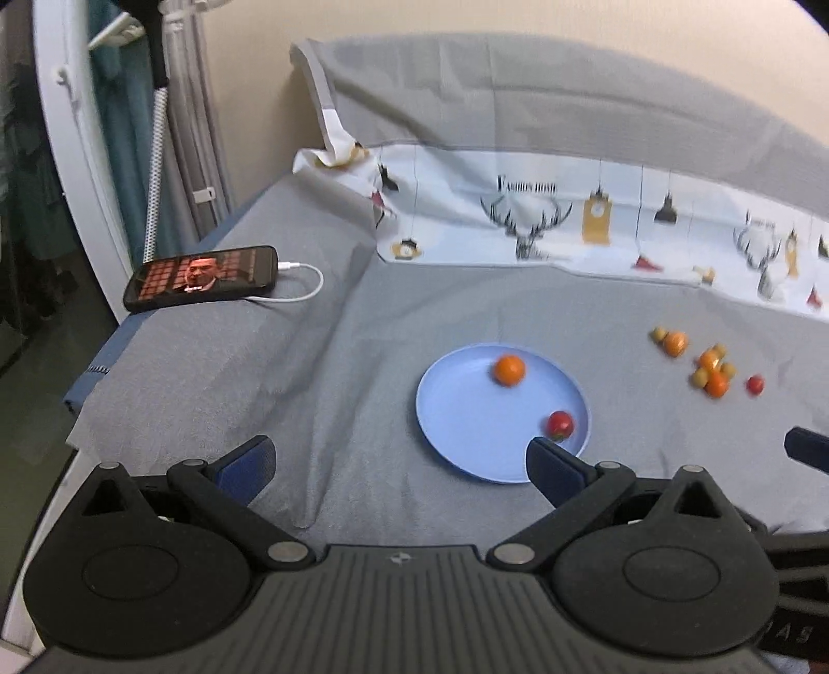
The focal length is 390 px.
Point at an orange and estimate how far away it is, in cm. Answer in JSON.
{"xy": [511, 368], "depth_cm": 44.2}
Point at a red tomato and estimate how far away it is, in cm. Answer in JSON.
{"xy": [559, 424], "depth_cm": 38.8}
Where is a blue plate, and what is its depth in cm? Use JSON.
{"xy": [482, 424], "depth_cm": 41.4}
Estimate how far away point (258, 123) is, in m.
0.842
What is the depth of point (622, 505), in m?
0.078
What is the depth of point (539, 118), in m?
0.609
